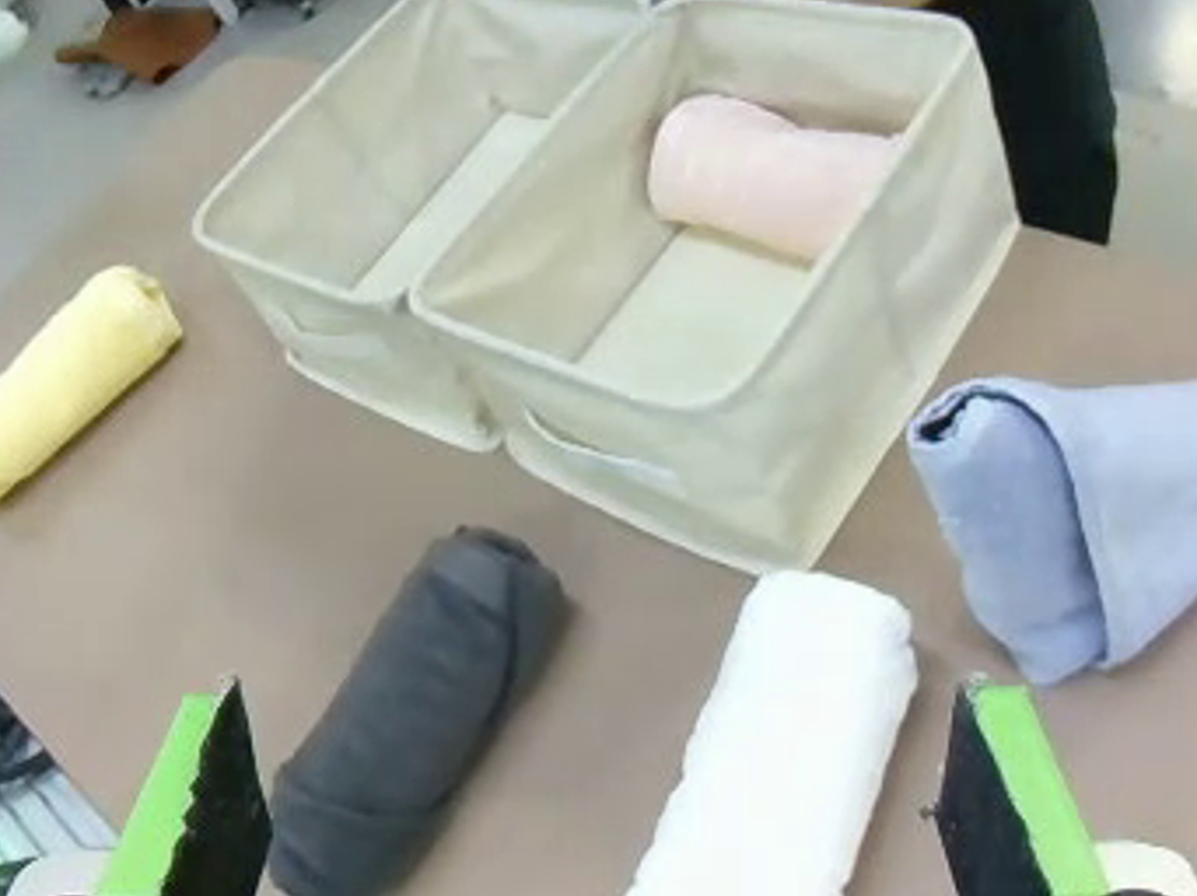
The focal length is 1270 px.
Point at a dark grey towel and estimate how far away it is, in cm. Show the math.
Position in the image: (453, 656)
Edges: (345, 679), (474, 764)
Apparent span = √((474 - 345)² + (764 - 679)²) = 154 px
Actual span ≈ 7.7 cm
Depth = focal length · actual span / apparent span = 1270 · 7.7 / 154 = 63.5 cm
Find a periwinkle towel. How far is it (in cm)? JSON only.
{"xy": [1090, 509], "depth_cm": 46.6}
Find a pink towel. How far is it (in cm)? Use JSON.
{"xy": [771, 183], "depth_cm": 72.4}
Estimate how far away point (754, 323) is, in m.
0.76
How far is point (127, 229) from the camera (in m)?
1.11
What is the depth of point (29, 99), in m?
3.57
